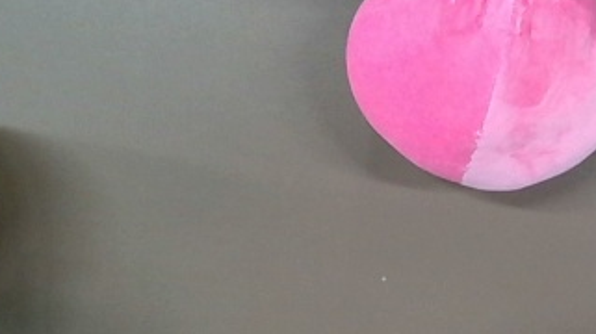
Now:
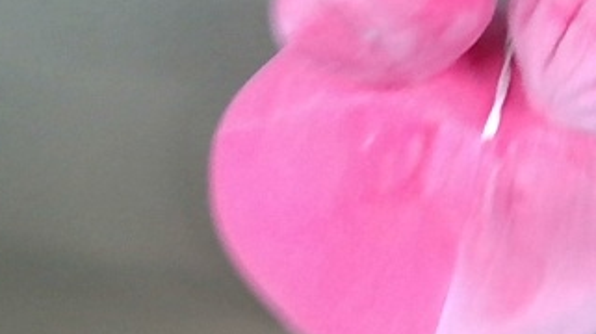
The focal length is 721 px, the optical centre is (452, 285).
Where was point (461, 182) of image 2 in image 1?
[503, 20]
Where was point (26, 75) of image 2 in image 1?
[220, 4]
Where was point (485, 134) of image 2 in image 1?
out of view
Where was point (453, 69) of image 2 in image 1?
out of view
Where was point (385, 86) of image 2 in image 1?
out of view
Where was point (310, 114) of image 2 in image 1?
out of view
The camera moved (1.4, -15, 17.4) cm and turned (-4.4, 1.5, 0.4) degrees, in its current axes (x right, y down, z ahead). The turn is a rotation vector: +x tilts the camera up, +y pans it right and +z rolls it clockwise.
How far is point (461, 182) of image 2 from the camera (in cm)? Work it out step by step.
In image 1: (503, 20)
Lens distortion: small
With the camera's turn undone = (503, 20) rotated by (4.4, -1.5, -0.4) degrees = (483, -45)
Shift in y = -45 − 182 = -227 px
Pixels from centre = -45 − 285 = -330 px
Depth = (focal length × move down − pixels from centre × move ahead) ÷ shift = (721 × (-15) − (-330) × 17.4) ÷ (-227) = (-10815 − (-5742)) ÷ (-227) = -5073 ÷ (-227) = 22.3 cm
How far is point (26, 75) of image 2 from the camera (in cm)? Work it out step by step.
In image 1: (220, 4)
Lens distortion: small
With the camera's turn undone = (220, 4) rotated by (4.4, -1.5, -0.4) degrees = (188, -63)
Shift in x = 188 − 26 = 162 px
Pixels from centre = 188 − 452 = -264 px
Depth = (focal length × move right − pixels from centre × move ahead) ÷ shift = (721 × 1.4 − (-264) × 17.4) ÷ 162 = (1009.4 − (-4593.6)) ÷ 162 = 5603 ÷ 162 = 34.6 cm
